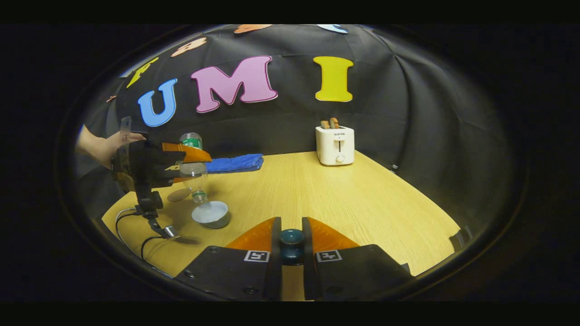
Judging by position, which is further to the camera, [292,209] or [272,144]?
[272,144]

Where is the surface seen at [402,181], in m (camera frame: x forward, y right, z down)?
(0.360, 0.355, 0.053)

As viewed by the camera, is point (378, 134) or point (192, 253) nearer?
point (192, 253)

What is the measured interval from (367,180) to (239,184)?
416 mm

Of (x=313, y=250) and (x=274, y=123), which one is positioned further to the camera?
(x=274, y=123)

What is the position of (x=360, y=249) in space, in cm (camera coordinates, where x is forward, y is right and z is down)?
(6.8, 4.3, 5.7)

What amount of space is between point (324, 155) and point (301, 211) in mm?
292

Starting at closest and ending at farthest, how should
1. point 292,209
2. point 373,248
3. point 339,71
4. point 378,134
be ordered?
point 373,248, point 292,209, point 339,71, point 378,134

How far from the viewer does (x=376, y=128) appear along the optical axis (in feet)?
2.006

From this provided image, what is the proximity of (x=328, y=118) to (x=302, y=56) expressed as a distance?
1.144 ft

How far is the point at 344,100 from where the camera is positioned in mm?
558

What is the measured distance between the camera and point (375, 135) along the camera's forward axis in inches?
24.85

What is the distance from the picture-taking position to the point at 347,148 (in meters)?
0.497

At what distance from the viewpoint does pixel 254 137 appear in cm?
64.8

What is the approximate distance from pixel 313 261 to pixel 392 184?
0.410 m

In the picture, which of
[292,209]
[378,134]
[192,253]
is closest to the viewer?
[192,253]

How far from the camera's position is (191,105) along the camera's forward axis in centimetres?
50.2

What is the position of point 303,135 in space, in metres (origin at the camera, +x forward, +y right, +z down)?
(0.675, 0.062, -0.168)

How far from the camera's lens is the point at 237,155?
68.8 cm

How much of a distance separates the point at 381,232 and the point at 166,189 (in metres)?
0.709

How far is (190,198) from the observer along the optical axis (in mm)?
377

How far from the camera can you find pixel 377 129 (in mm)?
614

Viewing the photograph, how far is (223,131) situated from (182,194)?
0.369 m
